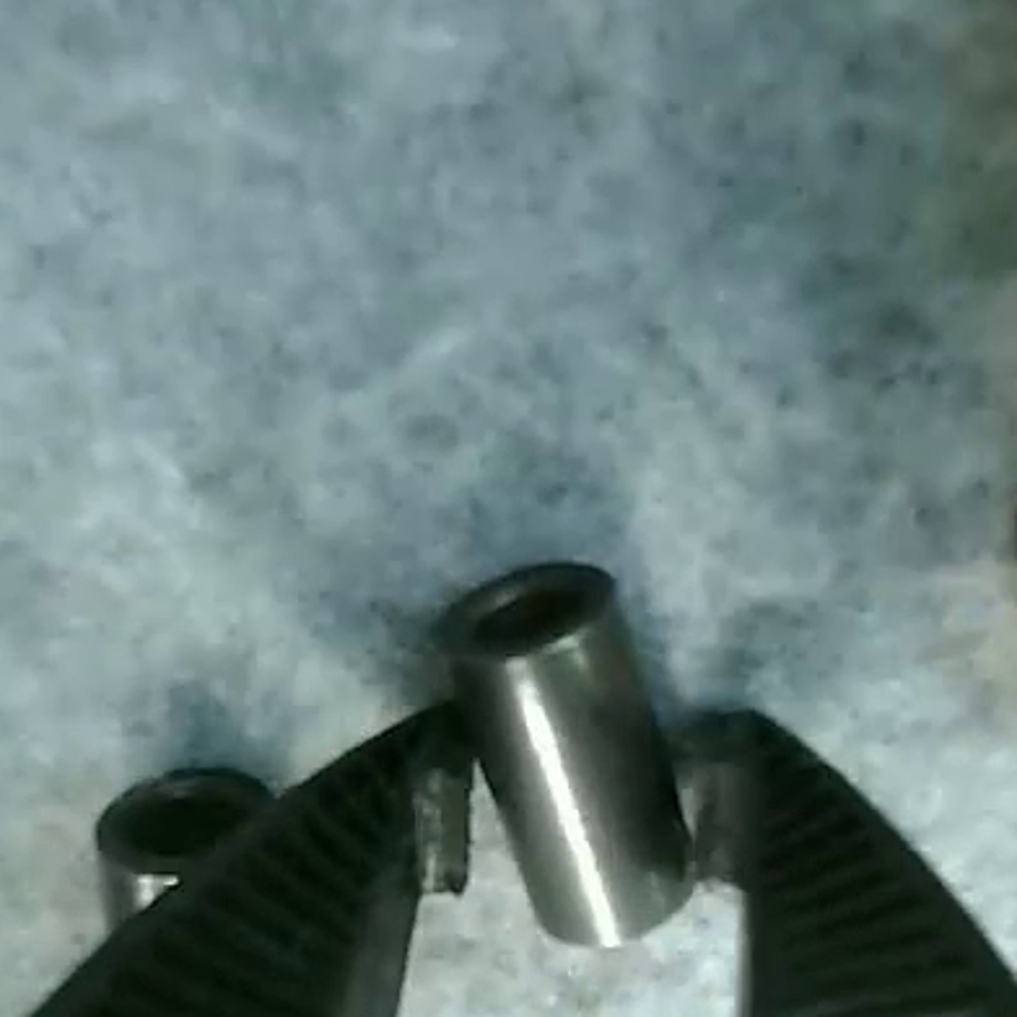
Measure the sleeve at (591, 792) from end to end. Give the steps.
Actual span ≈ 3.7 cm
Edges: (509, 575), (644, 932)
Span in pixels = sqrt((644 - 509)^2 + (932 - 575)^2) = 382 px
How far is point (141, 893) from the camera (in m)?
0.12
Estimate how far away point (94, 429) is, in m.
0.11
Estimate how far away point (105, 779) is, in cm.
12.7
